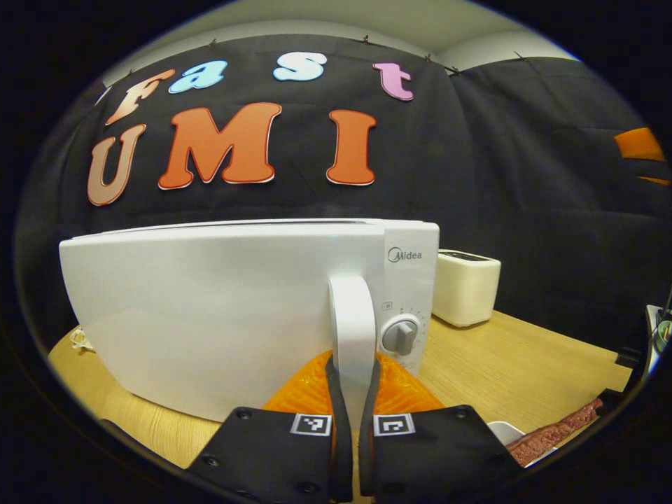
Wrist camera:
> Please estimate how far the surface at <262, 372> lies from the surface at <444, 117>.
The distance is about 113.4 cm.
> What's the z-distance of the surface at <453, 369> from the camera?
Roughly 27.0 cm from the viewpoint.
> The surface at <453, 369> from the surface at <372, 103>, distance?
91.3 cm
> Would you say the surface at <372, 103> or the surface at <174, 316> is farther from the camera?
The surface at <372, 103>.
